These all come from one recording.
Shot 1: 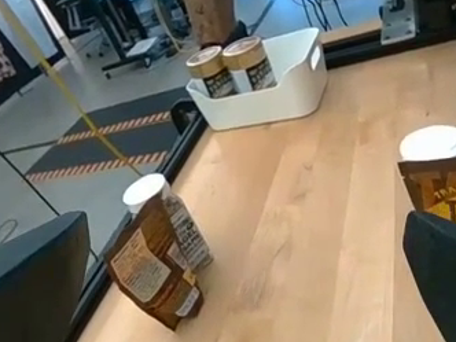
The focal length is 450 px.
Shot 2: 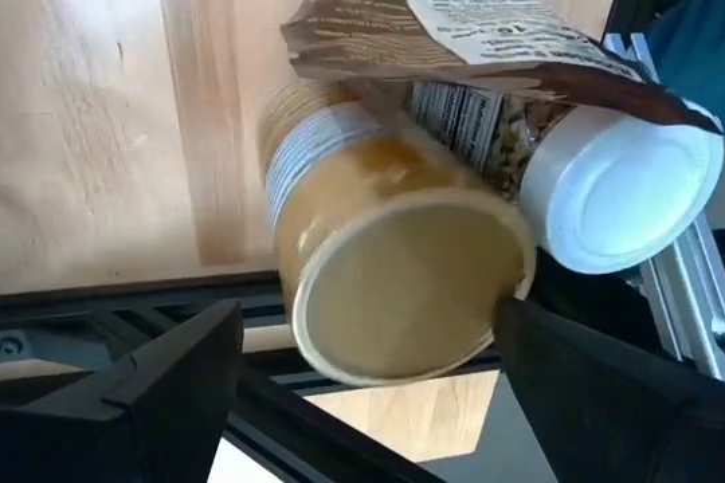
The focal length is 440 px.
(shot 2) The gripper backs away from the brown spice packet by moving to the left.
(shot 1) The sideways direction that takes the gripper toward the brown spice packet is left.
